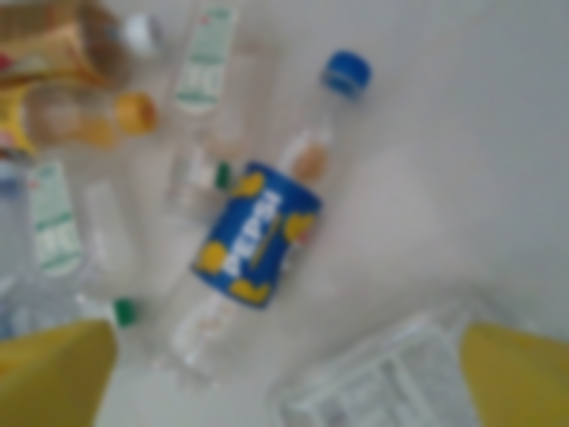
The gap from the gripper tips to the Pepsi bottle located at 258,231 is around 111 mm.
